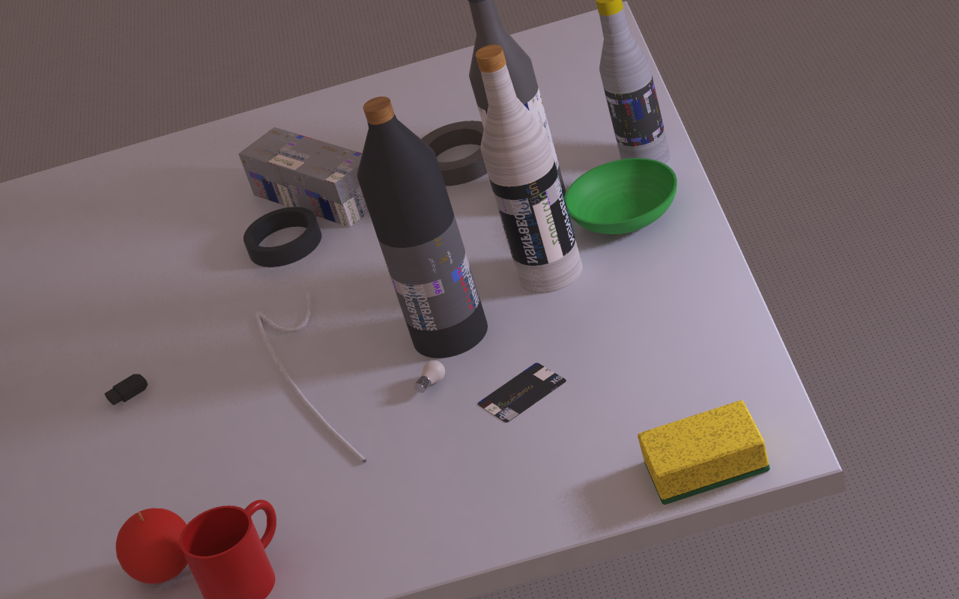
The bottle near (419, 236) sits 2.2 m from the camera.
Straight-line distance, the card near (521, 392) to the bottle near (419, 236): 0.2 m.
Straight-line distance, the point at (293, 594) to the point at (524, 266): 0.5 m.
